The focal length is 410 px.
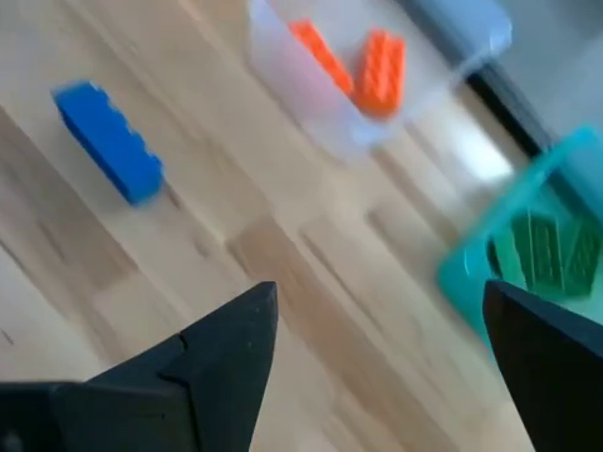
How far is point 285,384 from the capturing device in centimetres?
24.6

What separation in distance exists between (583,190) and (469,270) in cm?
18.2

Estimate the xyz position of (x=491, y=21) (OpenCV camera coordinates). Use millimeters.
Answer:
(156, -168, 318)

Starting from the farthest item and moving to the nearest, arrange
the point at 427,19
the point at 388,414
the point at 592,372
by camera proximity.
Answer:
the point at 427,19 → the point at 388,414 → the point at 592,372

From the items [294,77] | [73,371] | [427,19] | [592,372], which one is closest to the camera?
[592,372]

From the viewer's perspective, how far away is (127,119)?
0.879ft

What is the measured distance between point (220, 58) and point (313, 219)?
13.4 centimetres

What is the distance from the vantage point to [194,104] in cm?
28.4

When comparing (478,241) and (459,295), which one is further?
(459,295)

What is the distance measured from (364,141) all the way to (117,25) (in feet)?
0.599

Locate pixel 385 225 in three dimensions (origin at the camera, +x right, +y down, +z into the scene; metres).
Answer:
(0.063, 0.000, 0.299)

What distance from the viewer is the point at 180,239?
254mm

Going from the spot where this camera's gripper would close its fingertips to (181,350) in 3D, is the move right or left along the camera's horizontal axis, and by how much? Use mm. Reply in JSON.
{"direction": "left", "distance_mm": 43}

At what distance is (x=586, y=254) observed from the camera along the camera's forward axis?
31.8cm

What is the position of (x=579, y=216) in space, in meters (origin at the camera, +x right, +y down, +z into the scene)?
(0.261, -0.009, 0.354)

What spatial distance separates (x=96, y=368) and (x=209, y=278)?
0.239 feet

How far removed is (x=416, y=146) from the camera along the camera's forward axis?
32.9 cm

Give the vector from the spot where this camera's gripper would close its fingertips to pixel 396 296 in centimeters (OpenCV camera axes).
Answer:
(4.5, 3.2, 17.7)

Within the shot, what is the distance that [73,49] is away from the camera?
0.892 feet

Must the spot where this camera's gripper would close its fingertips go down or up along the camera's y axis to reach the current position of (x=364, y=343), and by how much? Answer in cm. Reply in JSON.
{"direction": "down", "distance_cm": 5.9}

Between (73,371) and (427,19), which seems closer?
(73,371)

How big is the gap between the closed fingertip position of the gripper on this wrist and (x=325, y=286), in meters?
0.166

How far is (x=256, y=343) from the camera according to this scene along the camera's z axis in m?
0.091

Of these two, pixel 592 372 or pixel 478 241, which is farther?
pixel 478 241

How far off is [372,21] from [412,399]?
31.0 centimetres

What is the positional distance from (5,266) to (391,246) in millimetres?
228

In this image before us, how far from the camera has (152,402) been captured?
0.055 metres
